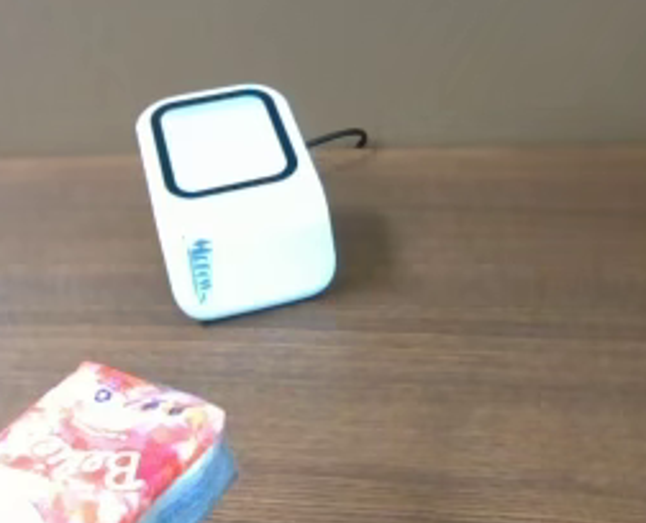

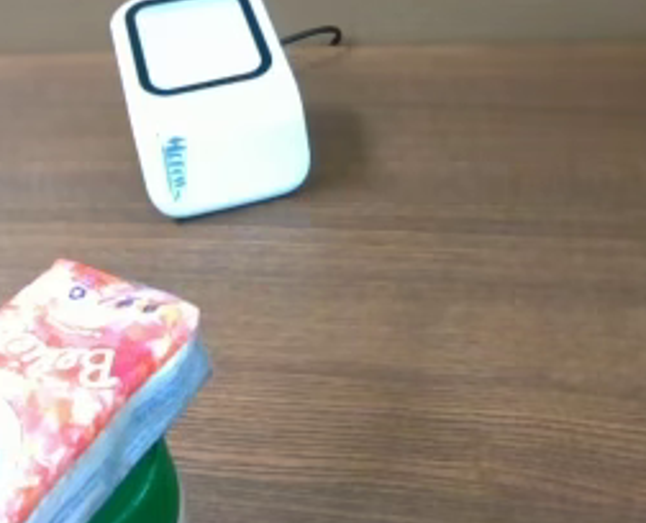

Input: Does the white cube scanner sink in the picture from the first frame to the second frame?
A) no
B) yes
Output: A
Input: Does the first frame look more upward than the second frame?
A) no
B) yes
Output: B
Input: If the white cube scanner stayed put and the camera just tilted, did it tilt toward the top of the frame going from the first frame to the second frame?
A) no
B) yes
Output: A
